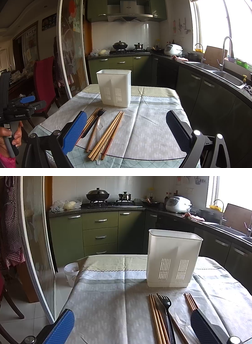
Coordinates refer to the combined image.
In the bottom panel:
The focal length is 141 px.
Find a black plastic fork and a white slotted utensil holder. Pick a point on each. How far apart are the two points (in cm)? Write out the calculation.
Black plastic fork: pixel (167, 316), depth ≈ 31.4 cm
White slotted utensil holder: pixel (173, 258), depth ≈ 36.4 cm
Offset in the image plane ≈ 14.3 cm
Depth offset = 36.4 - 31.4 = 5.0 cm
Distance = sqrt(offset in the image plane^2 + depth offset^2) = sqrt(14.3^2 + 5.0^2) = 15.1 cm
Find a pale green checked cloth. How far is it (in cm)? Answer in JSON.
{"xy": [110, 316], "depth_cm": 31.3}
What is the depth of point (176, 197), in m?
1.527
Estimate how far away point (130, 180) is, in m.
2.020
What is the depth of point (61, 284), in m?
1.544
